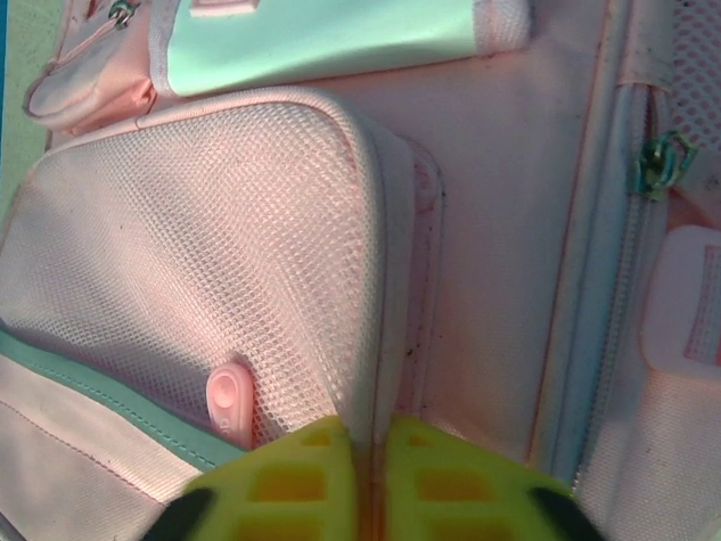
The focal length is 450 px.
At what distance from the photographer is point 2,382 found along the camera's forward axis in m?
0.179

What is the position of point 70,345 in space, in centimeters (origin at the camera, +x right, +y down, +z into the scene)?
(-10.6, 2.7, 16.1)

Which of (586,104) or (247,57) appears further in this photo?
(247,57)

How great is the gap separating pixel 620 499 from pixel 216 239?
116mm

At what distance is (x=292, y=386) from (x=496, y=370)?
4.7 centimetres

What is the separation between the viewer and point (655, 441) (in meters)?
0.096

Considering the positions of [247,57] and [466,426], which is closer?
[466,426]

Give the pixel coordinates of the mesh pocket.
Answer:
[226, 247]

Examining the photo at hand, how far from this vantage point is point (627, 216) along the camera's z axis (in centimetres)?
9.5

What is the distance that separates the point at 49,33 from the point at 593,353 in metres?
0.568

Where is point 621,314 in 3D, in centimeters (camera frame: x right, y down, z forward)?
(5.7, 1.0, 9.7)

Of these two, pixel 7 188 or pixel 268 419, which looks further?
pixel 7 188

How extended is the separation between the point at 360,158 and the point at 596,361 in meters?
0.068

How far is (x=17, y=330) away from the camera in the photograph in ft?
0.595

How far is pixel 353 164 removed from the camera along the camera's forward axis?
0.298ft

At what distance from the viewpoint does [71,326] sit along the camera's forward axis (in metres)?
0.163

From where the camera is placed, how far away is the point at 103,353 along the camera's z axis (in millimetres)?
151

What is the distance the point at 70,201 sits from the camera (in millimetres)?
175
